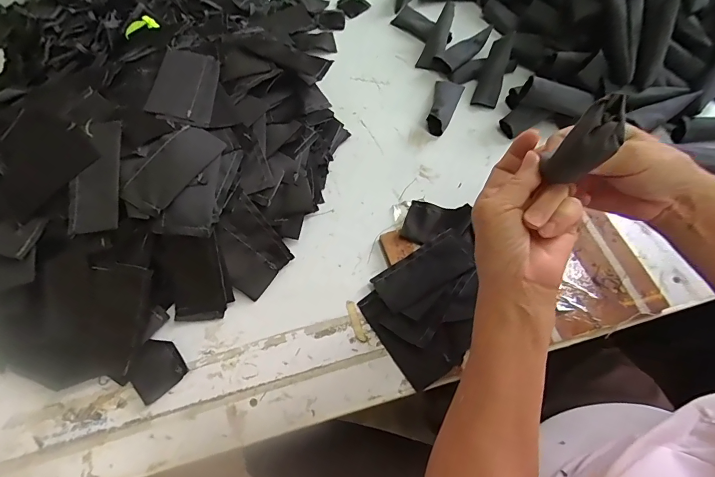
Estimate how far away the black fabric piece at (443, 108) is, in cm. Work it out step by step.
Endpoints: (452, 82), (429, 133)
Actual size ≈ 8.1 cm
Size in the image = √((452 − 429)² + (133 − 82)²) = 56 px
Focal length ≈ 390 px
Distance from the camera = focal length × actual size / size in the image = 390 × 8.1 / 56 = 56.4 cm
